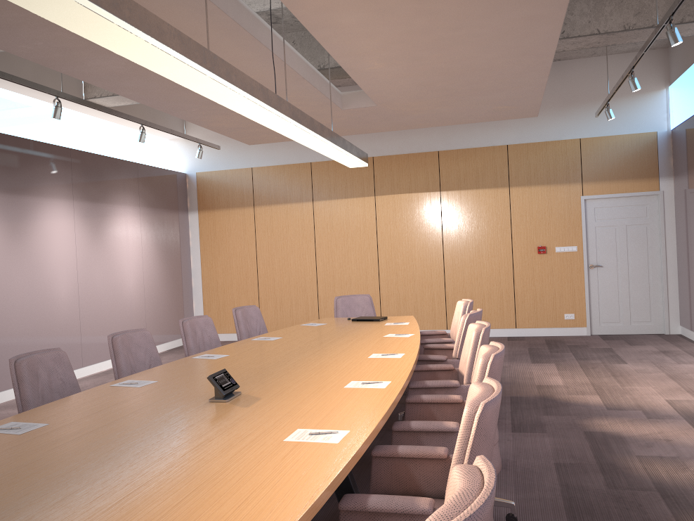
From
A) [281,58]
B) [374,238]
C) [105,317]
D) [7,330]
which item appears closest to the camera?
[281,58]

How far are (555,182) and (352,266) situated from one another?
3.50 m

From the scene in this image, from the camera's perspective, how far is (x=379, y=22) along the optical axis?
4407 mm

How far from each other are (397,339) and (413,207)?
5.43 m

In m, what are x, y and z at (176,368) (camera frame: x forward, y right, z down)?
(4.26, -1.17, 0.74)

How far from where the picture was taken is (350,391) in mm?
3313

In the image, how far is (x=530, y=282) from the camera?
387 inches

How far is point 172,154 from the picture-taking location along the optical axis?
11.3 metres

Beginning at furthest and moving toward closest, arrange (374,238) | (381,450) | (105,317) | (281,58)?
(374,238)
(105,317)
(281,58)
(381,450)

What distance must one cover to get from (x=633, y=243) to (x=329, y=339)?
622cm

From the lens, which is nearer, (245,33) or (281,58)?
(245,33)

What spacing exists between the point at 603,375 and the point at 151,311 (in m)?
6.71

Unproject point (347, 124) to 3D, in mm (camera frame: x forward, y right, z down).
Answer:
(7869, 4, -1723)

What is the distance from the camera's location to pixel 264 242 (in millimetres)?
10900

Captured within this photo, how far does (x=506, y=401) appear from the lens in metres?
5.88

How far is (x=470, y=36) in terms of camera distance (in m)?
4.79

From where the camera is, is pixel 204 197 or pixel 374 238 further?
pixel 204 197

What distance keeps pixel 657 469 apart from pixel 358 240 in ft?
22.8

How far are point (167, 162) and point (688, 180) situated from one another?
27.6 feet

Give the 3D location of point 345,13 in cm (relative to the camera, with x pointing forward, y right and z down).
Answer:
(419, -1, -167)

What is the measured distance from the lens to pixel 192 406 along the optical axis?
3.16 metres

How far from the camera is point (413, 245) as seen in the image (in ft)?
33.7

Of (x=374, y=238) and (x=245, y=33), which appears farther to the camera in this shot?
(x=374, y=238)
